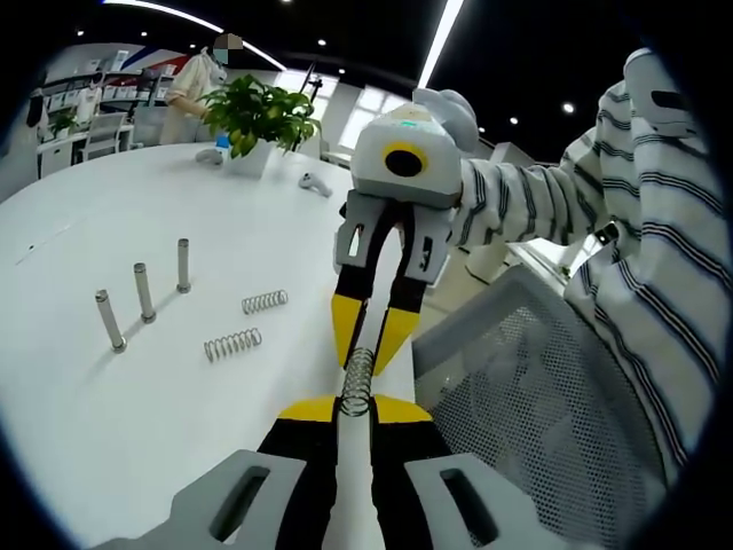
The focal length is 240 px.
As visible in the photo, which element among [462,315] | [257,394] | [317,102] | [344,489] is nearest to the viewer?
[344,489]

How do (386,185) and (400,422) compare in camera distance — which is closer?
(400,422)

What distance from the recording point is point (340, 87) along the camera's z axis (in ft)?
13.739

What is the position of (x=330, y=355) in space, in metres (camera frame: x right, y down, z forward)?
(-0.030, 0.069, 0.230)

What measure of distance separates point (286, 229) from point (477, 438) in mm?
431

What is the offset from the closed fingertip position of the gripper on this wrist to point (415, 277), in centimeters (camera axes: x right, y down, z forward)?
(3.2, -6.3, 4.2)

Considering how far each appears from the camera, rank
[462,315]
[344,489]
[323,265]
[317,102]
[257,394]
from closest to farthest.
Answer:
[344,489] < [257,394] < [462,315] < [323,265] < [317,102]

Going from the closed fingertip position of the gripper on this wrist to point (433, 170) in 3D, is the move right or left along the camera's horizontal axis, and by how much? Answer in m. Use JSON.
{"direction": "right", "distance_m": 0.042}

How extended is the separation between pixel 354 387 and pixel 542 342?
190 mm

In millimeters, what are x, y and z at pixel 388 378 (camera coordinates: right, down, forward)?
(28, 95, 233)

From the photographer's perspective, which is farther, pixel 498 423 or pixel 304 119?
pixel 304 119

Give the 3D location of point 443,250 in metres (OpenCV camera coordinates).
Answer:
(0.058, -0.024, 0.162)

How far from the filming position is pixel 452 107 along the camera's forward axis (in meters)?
0.119

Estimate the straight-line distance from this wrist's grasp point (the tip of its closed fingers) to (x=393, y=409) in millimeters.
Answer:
31

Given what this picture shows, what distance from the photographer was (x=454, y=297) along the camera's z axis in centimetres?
259.5

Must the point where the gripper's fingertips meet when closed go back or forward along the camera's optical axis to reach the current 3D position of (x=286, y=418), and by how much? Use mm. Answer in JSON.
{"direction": "back", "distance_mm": 38}

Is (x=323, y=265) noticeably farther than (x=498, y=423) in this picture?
Yes

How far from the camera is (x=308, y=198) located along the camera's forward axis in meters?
0.659

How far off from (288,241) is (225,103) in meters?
0.525

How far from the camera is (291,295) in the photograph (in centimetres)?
28.3

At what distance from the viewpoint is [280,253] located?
34.9 centimetres

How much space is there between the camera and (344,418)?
0.177 metres

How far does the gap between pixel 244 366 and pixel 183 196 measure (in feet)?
1.402

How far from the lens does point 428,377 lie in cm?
27.4

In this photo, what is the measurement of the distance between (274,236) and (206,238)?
117 mm

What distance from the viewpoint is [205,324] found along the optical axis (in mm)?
193

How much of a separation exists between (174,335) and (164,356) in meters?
0.026
